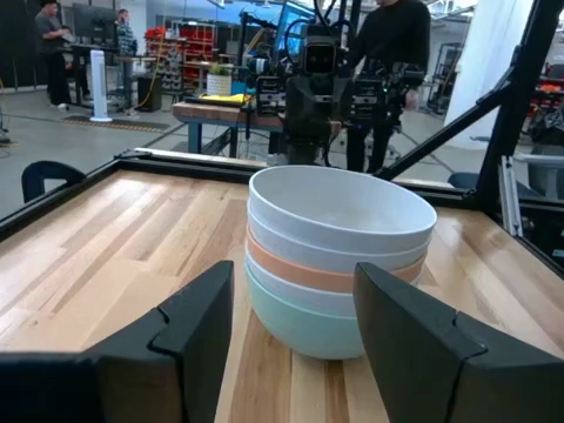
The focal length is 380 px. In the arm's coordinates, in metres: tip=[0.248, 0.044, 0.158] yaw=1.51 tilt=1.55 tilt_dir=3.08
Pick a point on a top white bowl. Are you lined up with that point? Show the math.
Top white bowl: at (337, 209)
Where the gripper would land if lowered vertically: below the picture
Gap right in the picture ≈ 0.063 m
Gap up in the picture ≈ 0.248 m
Picture right, in the arm's axes = (cos(yaw), sin(yaw)) = (cos(1.51), sin(1.51)) = (0.061, 0.998)
Picture up, in the arm's axes = (-sin(yaw), cos(yaw)) = (-0.998, 0.061)
Move = gap right × picture right + gap up × picture up = 0.063 × (0.061, 0.998) + 0.248 × (-0.998, 0.061) = (-0.244, 0.078) m
Target = tip + move = (0.248, 0.044) + (-0.244, 0.078) = (0.004, 0.122) m
Distance to move = √((-0.244)² + 0.078²) = 0.256 m
Lined up (within 0.02 m)? 0.256 ≥ 0.02, so no
